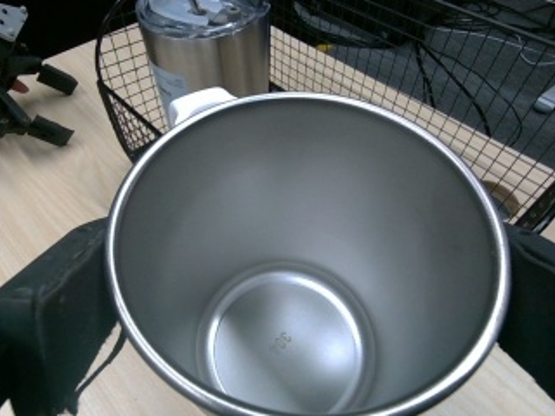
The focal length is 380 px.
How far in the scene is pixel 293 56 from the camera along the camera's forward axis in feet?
1.738

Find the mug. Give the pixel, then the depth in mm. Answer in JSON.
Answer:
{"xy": [302, 260], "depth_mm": 127}

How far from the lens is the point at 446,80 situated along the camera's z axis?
5.338 feet

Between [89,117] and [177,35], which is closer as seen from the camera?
[177,35]

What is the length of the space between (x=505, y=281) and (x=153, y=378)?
0.259 m

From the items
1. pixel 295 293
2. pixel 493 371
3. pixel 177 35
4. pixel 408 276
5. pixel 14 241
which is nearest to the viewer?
pixel 408 276

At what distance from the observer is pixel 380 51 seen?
67.10 inches

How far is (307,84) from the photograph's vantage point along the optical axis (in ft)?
1.623

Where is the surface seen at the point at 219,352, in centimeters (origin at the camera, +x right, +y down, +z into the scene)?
(-1.7, 4.3, 11.1)

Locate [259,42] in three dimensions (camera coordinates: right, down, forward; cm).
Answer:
(-1.2, -11.1, 25.3)

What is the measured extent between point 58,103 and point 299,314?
0.467m

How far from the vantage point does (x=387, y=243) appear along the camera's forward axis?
107 millimetres

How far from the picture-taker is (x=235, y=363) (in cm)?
10.9

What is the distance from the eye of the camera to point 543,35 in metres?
1.798

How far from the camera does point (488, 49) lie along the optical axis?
1742 mm

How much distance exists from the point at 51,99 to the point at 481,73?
169.4cm

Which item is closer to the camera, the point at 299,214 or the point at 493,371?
the point at 299,214
